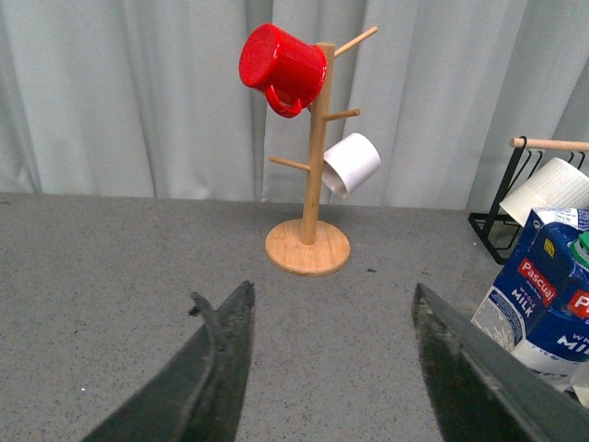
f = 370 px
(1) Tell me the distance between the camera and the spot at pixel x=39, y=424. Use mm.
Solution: The camera sees the spot at pixel x=39, y=424 at a depth of 329 millimeters.
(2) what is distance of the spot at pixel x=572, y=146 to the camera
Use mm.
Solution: The estimated depth of the spot at pixel x=572, y=146 from the camera is 534 millimeters.
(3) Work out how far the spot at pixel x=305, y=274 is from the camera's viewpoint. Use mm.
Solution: In camera coordinates, the spot at pixel x=305, y=274 has a depth of 521 millimeters.
